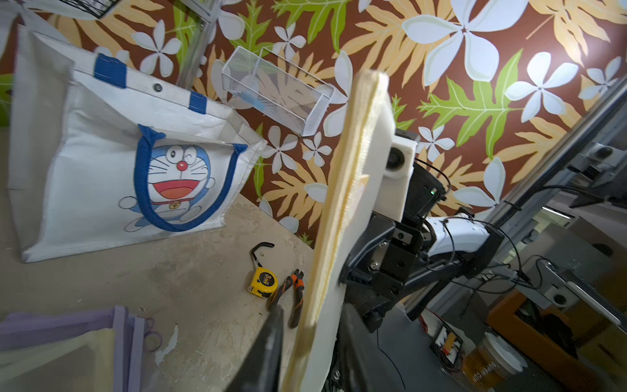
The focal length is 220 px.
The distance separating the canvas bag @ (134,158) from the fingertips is 34.2 centimeters.
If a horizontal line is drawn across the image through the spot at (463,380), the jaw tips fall above it.
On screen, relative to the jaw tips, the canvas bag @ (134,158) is higher.
